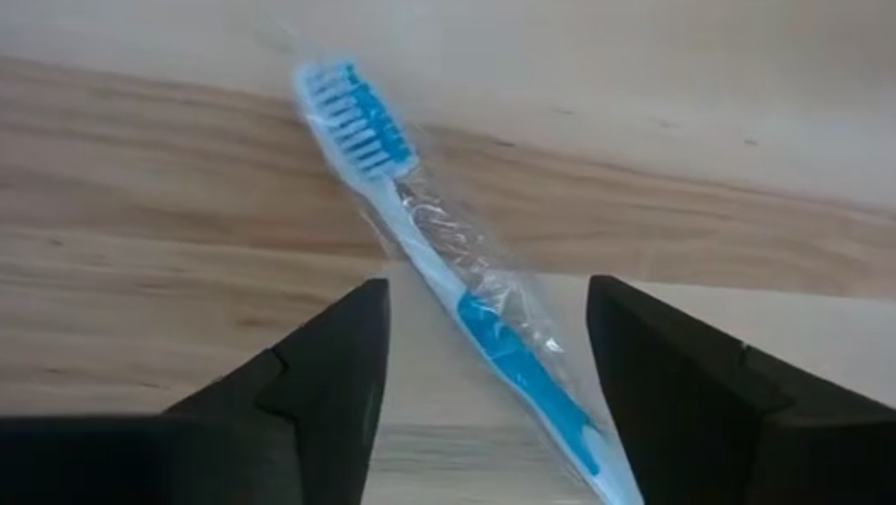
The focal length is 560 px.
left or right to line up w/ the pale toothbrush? left
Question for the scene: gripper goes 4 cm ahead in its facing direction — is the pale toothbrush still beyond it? no
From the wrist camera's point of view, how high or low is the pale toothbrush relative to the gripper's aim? up by 2.3 cm
